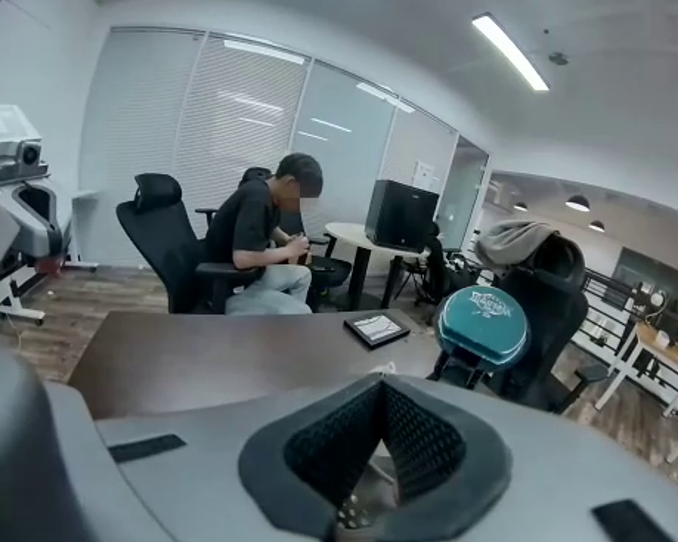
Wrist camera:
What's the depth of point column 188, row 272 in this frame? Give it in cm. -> Depth: 107.8 cm.
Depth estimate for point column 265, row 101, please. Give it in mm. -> Roughly 1886 mm.
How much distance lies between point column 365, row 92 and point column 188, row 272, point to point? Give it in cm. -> Close to 247.9 cm.
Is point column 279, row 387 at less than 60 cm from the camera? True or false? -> True.
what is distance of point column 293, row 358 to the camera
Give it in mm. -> 449 mm from the camera.
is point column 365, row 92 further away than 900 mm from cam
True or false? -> True.
